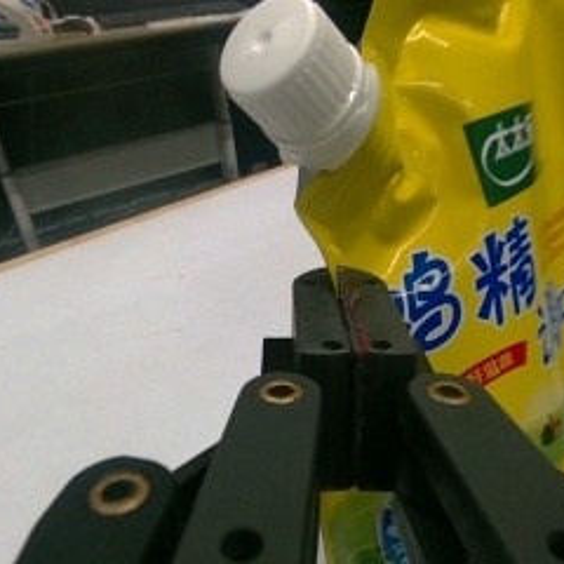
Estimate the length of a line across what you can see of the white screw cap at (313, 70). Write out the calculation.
Real size ≈ 2.2 cm
Endpoints: (256, 122), (347, 40)
Size in the image = sqrt((347 - 256)^2 + (122 - 40)^2) = 122 px
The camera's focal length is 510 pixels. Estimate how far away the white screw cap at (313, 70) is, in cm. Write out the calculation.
Distance from the camera = focal length * real size / size in the image = 510 * 2.2 / 122 = 9.2 cm
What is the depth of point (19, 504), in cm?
24.3
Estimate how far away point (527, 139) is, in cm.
12.3
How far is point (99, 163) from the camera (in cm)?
167.0
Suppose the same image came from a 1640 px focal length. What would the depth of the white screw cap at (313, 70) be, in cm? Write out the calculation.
Distance from the camera = focal length * real size / size in the image = 1640 * 2.2 / 122 = 29.6 cm
